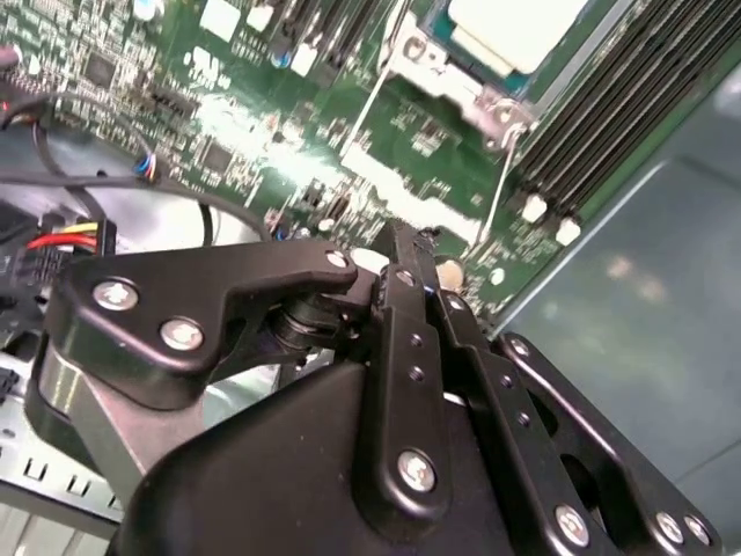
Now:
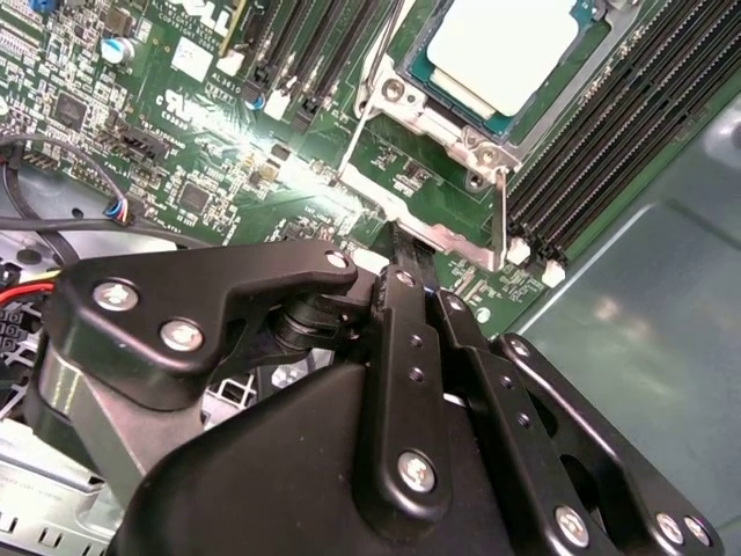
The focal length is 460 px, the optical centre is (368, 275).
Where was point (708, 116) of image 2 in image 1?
[719, 75]
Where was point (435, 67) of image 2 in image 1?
[457, 25]
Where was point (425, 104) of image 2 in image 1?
[446, 62]
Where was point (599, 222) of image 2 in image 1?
[612, 183]
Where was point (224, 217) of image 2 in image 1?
[246, 177]
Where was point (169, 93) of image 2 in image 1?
[197, 51]
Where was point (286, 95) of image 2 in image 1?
[312, 51]
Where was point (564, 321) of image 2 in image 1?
[578, 279]
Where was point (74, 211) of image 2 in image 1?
[99, 173]
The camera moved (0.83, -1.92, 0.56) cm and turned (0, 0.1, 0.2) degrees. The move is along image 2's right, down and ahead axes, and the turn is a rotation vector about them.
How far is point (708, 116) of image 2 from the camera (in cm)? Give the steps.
Match in image 1: (719, 75)
Lens distortion: small
Corrected for the turn = (719, 75) rotated by (0, -0.1, -0.2) degrees = (717, 74)
Shift in y = 74 - 116 = -42 px
Pixels from centre = 74 - 275 = -201 px
Depth = (focal length * move down - pixels from centre * move ahead) / shift = (460 * (-1.92) - (-201) * 0.56) / (-42) = (-883.2 - (-112.56)) / (-42) = -770.64 / (-42) = 18.3 cm
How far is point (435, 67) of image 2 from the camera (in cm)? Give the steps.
Match in image 1: (457, 25)
Lens distortion: small
Corrected for the turn = (457, 25) rotated by (0, -0.1, -0.2) degrees = (455, 25)
Shift in y = 25 - 67 = -42 px
Pixels from centre = 25 - 275 = -250 px
Depth = (focal length * move down - pixels from centre * move ahead) / shift = (460 * (-1.92) - (-250) * 0.56) / (-42) = (-883.2 - (-140)) / (-42) = -743.2 / (-42) = 17.7 cm
